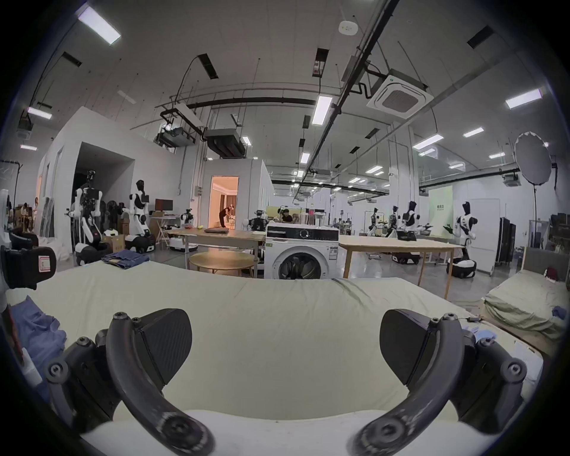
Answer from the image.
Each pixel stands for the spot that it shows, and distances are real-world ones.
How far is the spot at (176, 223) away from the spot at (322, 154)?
Looks like 7.97 meters.
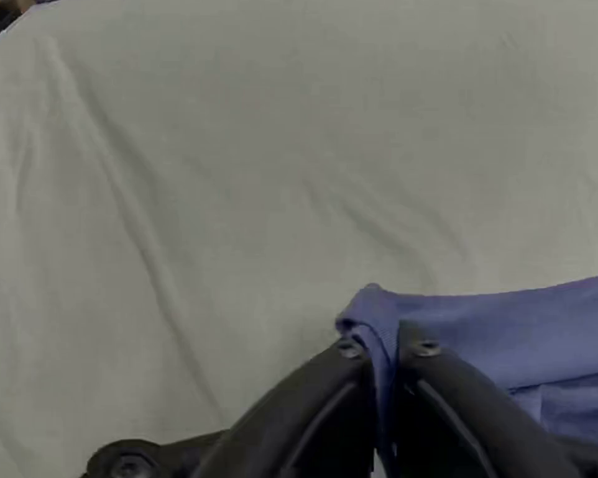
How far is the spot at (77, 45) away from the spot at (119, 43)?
Looks like 0.09 meters.
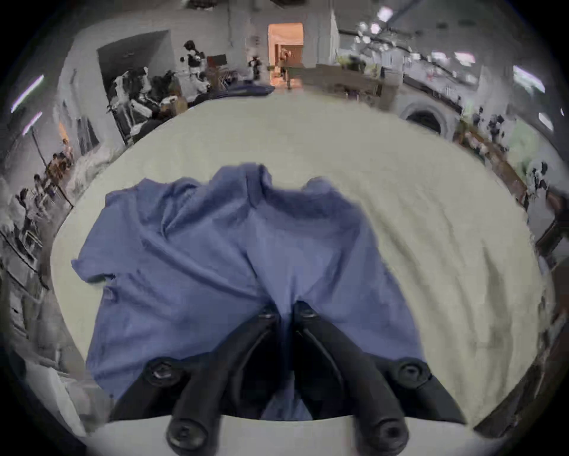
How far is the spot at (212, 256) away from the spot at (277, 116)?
Looks like 0.40 meters.
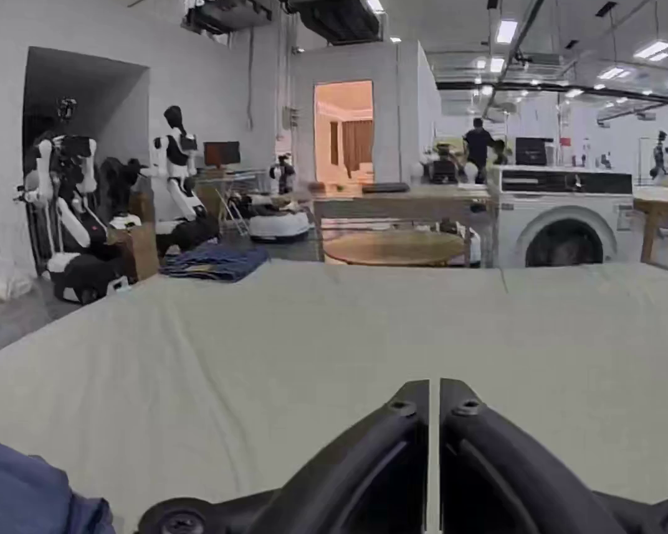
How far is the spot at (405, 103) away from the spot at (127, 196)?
Looks like 4.66 meters.
